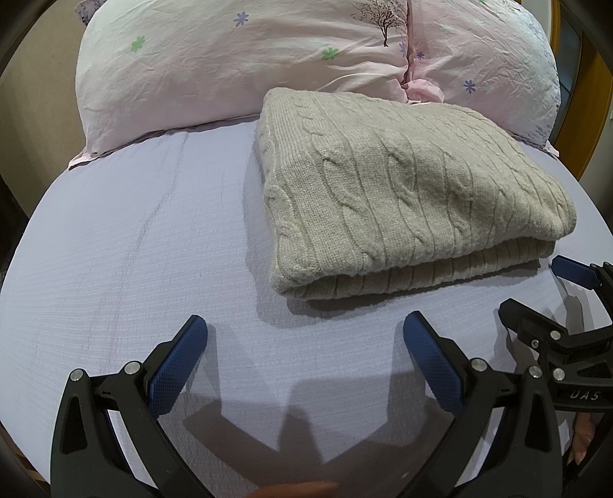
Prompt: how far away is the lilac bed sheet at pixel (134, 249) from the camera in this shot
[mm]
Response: Approx. 142mm.

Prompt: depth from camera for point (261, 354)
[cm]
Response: Approx. 10.7cm.

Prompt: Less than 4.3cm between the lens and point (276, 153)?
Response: No.

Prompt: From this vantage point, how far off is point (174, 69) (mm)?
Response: Approx. 170mm.

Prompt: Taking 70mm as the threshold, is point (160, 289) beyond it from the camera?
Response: Yes.

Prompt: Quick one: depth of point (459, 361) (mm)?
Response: Approx. 64mm.

